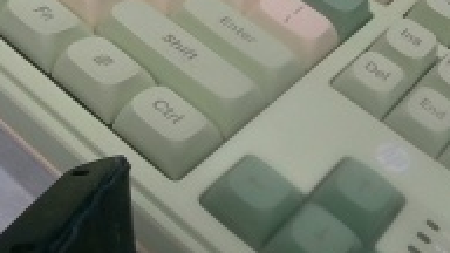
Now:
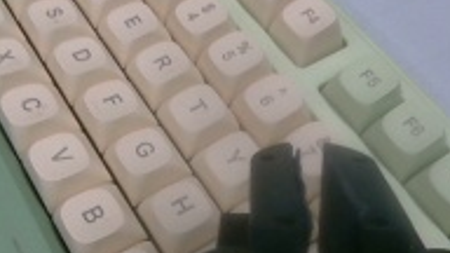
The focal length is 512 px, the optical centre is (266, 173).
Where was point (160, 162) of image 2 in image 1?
out of view
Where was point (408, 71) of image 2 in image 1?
out of view
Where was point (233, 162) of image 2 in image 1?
out of view
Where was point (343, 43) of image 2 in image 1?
out of view
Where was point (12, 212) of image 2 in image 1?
out of view
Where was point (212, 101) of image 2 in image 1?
out of view
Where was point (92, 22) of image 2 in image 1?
out of view
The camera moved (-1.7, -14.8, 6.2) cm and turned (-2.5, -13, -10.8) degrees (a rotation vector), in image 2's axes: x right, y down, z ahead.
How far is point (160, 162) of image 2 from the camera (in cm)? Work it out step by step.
Match in image 1: out of view, so can't triangulate
Depth by eye ≈ 13.1 cm
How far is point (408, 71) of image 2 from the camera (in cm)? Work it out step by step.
Match in image 1: out of view, so can't triangulate
Depth by eye ≈ 20.5 cm
